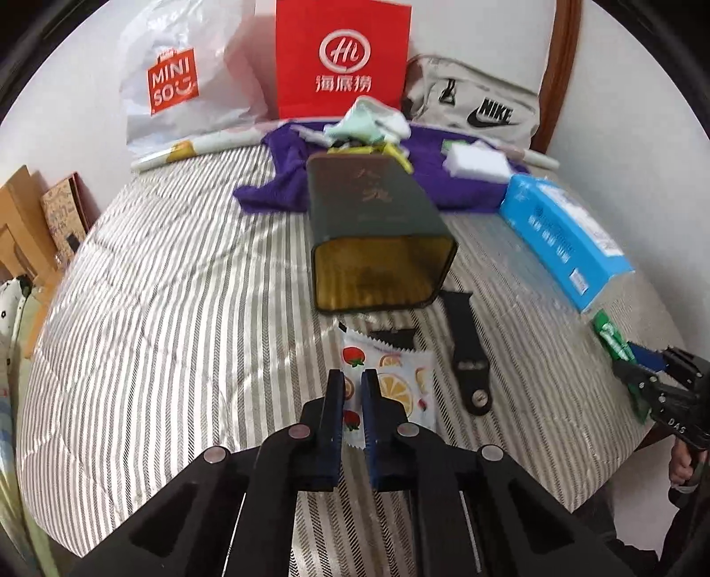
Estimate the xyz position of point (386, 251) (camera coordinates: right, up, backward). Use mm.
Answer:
(18, 28, -137)

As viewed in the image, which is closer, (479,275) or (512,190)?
(479,275)

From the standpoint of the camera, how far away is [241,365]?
149mm

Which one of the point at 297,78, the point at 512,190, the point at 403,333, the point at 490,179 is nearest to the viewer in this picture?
the point at 403,333

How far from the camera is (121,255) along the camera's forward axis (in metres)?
0.20

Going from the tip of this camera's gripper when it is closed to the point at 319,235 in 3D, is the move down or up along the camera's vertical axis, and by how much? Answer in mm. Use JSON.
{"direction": "up", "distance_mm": 69}

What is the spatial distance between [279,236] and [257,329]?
9.4 cm

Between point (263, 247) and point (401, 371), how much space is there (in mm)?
145

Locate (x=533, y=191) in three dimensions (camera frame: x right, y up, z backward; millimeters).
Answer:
(186, 118, -214)

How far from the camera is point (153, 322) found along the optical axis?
15.9cm

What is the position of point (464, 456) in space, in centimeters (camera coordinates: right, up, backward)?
(3.4, -4.5, -6.8)

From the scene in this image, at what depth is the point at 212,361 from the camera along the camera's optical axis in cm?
14.8

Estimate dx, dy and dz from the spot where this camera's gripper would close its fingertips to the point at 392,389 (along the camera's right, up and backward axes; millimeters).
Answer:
(23, -9, -10)

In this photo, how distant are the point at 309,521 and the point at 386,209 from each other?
167 mm

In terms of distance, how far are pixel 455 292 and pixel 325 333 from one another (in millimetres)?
102

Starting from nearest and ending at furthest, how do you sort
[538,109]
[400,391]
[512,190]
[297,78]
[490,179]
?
[400,391] → [512,190] → [490,179] → [297,78] → [538,109]

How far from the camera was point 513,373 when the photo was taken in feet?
0.51

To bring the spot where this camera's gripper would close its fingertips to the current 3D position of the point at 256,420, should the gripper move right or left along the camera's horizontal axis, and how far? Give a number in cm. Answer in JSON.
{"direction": "left", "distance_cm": 5.0}

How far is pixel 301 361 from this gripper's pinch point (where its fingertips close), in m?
0.04

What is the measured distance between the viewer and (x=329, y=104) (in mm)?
379

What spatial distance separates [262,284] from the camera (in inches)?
7.39

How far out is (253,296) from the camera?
18.0 cm

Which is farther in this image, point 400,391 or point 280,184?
point 280,184

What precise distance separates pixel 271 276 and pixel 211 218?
11.2 centimetres

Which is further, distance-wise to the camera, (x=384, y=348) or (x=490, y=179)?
(x=490, y=179)

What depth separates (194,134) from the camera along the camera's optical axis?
1.019 ft

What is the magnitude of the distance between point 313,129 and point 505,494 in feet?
1.40
